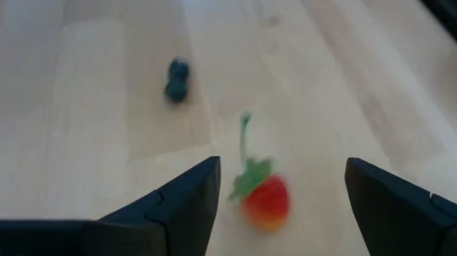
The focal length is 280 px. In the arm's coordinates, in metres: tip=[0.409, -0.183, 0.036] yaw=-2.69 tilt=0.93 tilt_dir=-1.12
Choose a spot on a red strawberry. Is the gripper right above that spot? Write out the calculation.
Red strawberry: pixel (266, 203)
Spot straight below the gripper: (276, 199)
Gap right in the picture ~ -0.005 m
Gap up in the picture ~ -0.002 m
Picture right, in the arm's axes = (cos(yaw), sin(yaw)) = (cos(-2.69), sin(-2.69)) = (-0.900, -0.436)
Picture up, in the arm's axes = (-sin(yaw), cos(yaw)) = (0.436, -0.900)
Move = gap right * picture right + gap up * picture up = -0.005 * (-0.900, -0.436) + (-0.002) * (0.436, -0.900) = (0.004, 0.004) m
New position = tip + move = (0.409, -0.183) + (0.004, 0.004) = (0.413, -0.179) m
Distance to move = sqrt(0.004**2 + 0.004**2) = 0.006 m
Lined up (within 0.02 m)? 0.006 < 0.02, so yes
